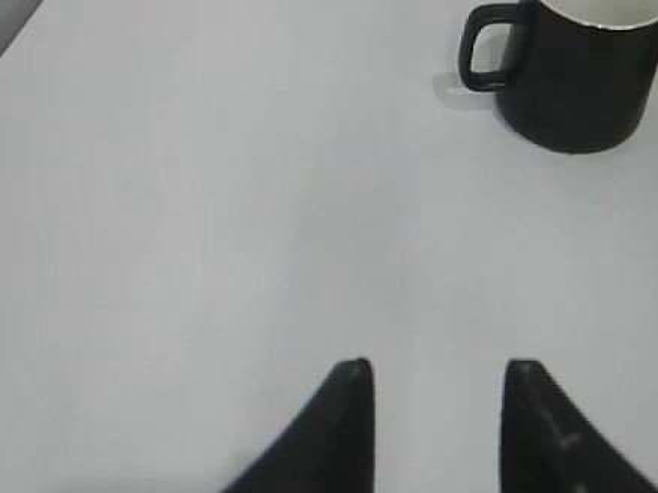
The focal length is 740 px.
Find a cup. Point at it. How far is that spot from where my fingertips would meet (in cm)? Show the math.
Where the fingertips would meet: pixel (437, 433), depth ≈ 12.0 cm
Cup: pixel (546, 93), depth ≈ 41.2 cm
Ahead = object depth − fingertip depth = 41.2 − 12.0 = 29.2 cm
Right of the fingertips ≈ 6.7 cm
Down from the fingertips ≈ -10.3 cm
Total distance = √(ahead² + right² + down²) = √(29.2² + 6.7² + (-10.3)²) = 31.7 cm
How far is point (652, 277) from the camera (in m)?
0.371
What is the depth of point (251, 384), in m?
0.315
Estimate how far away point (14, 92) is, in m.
0.428
